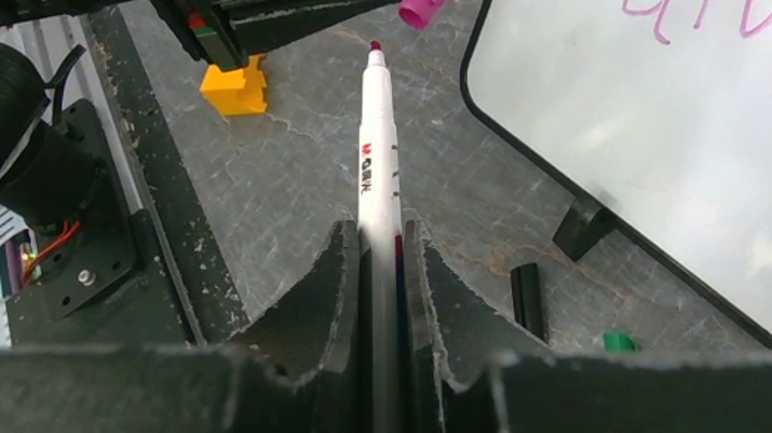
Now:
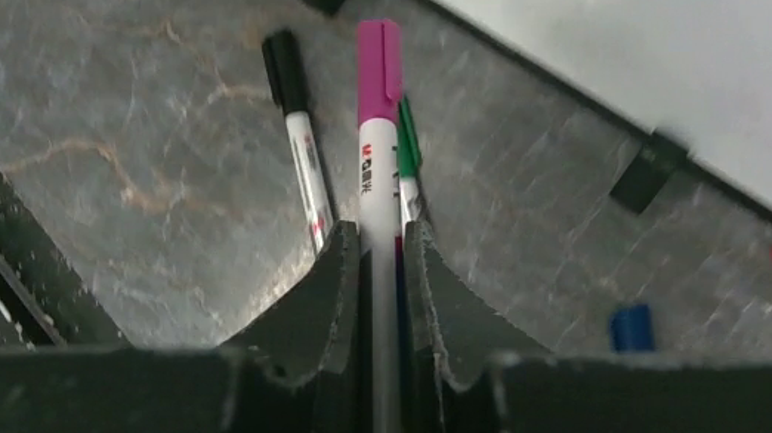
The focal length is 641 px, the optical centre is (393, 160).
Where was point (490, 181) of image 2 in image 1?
out of view
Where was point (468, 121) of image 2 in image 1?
hidden
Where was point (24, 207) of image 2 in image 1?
hidden
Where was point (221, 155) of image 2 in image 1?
hidden
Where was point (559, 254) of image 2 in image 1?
out of view
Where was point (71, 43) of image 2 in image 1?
hidden
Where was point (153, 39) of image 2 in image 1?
hidden
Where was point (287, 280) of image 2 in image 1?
out of view
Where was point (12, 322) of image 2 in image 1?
out of view
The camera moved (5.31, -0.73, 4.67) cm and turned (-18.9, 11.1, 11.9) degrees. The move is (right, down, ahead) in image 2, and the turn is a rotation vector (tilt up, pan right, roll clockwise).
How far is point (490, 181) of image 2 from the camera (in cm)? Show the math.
In image 1: out of view, so can't triangulate
Depth by eye ≈ 25.6 cm
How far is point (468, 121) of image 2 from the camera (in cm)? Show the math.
In image 1: hidden, so can't triangulate
Depth by eye ≈ 26.3 cm
